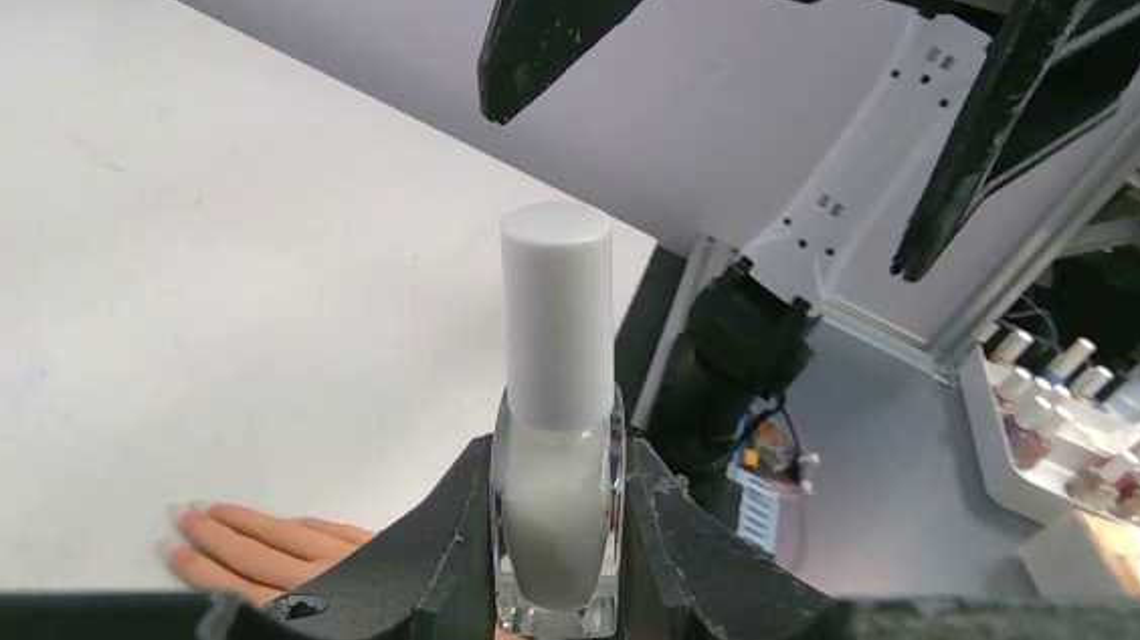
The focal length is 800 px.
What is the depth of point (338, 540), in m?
0.428
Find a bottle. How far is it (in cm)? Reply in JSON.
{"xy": [558, 431], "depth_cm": 11.8}
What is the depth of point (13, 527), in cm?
39.6
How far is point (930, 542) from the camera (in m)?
0.642
